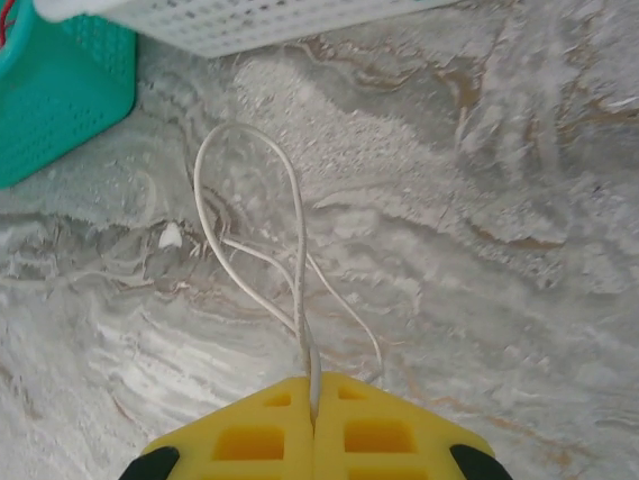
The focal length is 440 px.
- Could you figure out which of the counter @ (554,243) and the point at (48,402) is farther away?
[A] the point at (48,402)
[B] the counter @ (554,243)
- A
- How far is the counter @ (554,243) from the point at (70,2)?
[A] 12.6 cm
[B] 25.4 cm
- B
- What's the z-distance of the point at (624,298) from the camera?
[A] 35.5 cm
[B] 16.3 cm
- B
